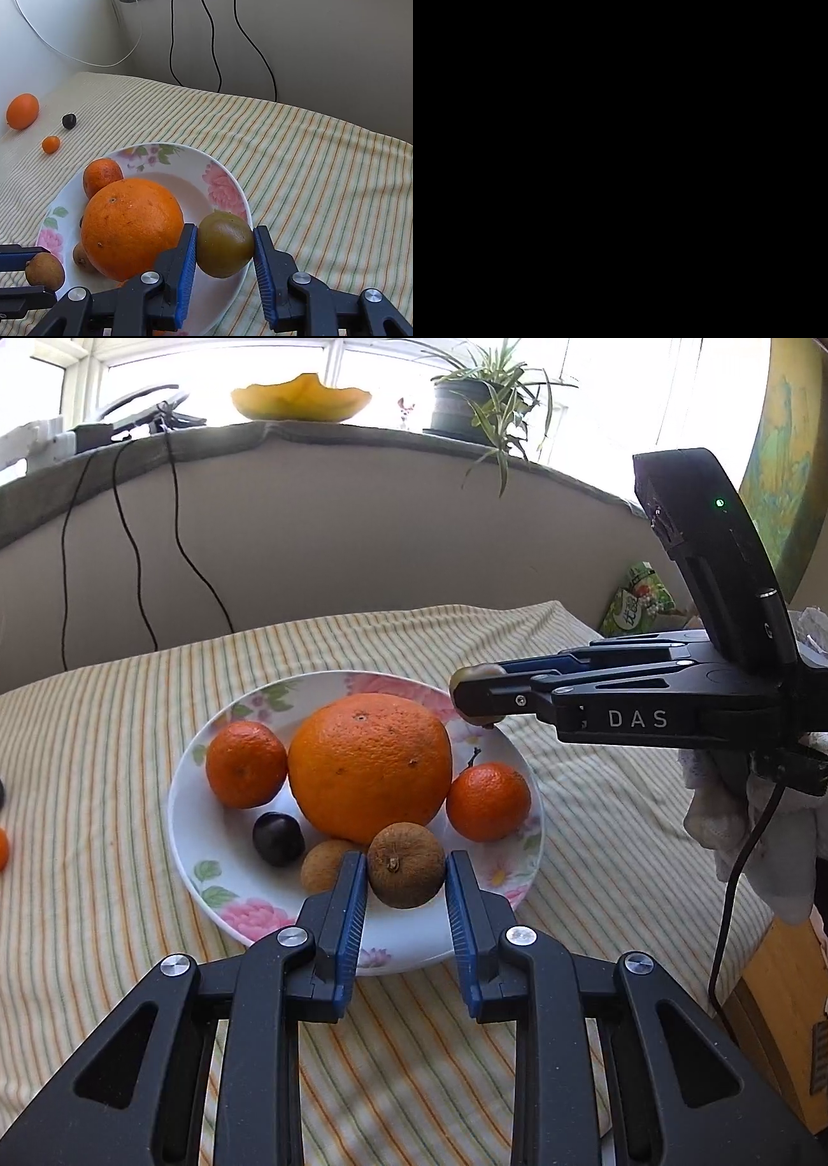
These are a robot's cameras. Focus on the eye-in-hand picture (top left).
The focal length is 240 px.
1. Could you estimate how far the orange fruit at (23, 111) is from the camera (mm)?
352 mm.
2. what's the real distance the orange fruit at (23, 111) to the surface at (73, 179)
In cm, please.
29.2 cm.
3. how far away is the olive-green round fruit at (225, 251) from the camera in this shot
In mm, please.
111 mm.
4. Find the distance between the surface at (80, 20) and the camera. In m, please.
0.444 m.
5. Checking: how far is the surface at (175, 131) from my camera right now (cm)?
27.3 cm.
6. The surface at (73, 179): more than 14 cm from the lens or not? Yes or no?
Yes.
